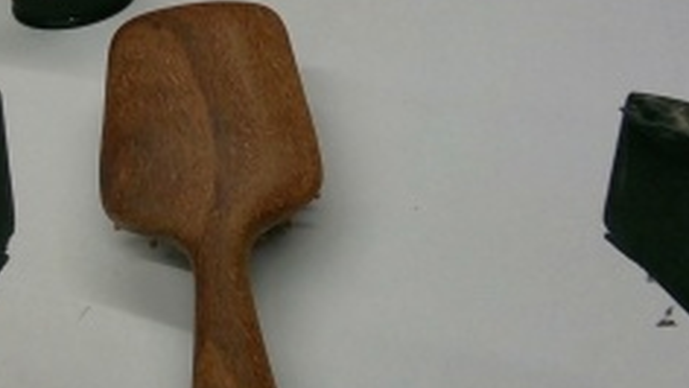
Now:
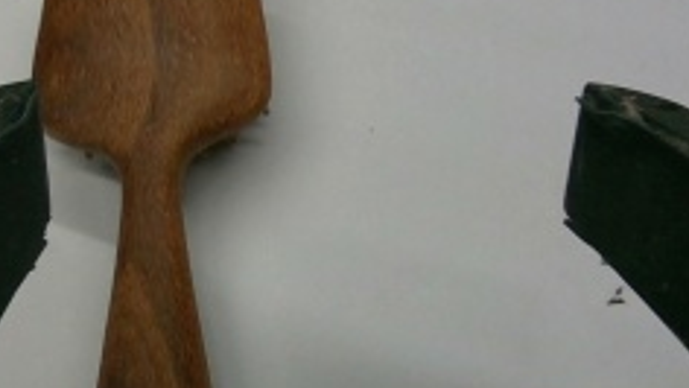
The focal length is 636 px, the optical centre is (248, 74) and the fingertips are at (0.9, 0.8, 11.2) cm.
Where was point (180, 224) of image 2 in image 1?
[251, 302]
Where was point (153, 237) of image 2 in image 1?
[228, 315]
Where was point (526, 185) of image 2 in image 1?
[572, 253]
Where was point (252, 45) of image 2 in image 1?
[301, 133]
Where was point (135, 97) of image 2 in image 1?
[200, 185]
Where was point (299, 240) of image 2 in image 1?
[361, 317]
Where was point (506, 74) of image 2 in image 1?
[538, 150]
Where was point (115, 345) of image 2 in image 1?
out of view
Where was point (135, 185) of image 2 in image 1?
[207, 267]
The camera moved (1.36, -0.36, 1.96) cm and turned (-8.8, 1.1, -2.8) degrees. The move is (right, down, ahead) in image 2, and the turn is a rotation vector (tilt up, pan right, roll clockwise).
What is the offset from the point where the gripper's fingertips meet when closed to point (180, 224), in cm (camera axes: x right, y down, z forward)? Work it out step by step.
Match in image 1: (251, 302)
Lens distortion: small
Without the rotation = (251, 302) rotated by (8.8, -1.1, 2.8) degrees = (231, 196)
Shift in x = 231 - 180 = 51 px
Pixels from centre = 231 - 248 = -17 px
Depth = (focal length * move right - pixels from centre * move ahead) / shift = (636 * 1.36 - (-17) * 1.96) / 51 = (864.96 - (-33.32)) / 51 = 898.28 / 51 = 17.6 cm
Right of the camera = (x - centre x) * depth / focal length = (180 - 248) * 17.6 / 636 = -1.9 cm
Down from the camera = (y - centre y) * depth / focal length = (224 - 74) * 17.6 / 636 = 4.2 cm
Offset = (right, down, depth) - fingertips = (-1.9, 4.2, 17.6) - (0.9, 0.8, 11.2) = (-2.8, 3.4, 6.4) cm
Between the fingers? no
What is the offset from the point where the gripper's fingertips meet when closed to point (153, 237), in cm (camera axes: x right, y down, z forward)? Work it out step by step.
Match in image 1: (228, 315)
Lens distortion: small
Without the rotation = (228, 315) rotated by (8.8, -1.1, 2.8) degrees = (208, 207)
Shift in x = 208 - 153 = 55 px
Pixels from centre = 208 - 248 = -40 px
Depth = (focal length * move right - pixels from centre * move ahead) / shift = (636 * 1.36 - (-40) * 1.96) / 55 = (864.96 - (-78.4)) / 55 = 943.36 / 55 = 17.2 cm
Right of the camera = (x - centre x) * depth / focal length = (153 - 248) * 17.2 / 636 = -2.6 cm
Down from the camera = (y - centre y) * depth / focal length = (237 - 74) * 17.2 / 636 = 4.4 cm
Offset = (right, down, depth) - fingertips = (-2.6, 4.4, 17.2) - (0.9, 0.8, 11.2) = (-3.5, 3.6, 6.0) cm
Between the fingers? no
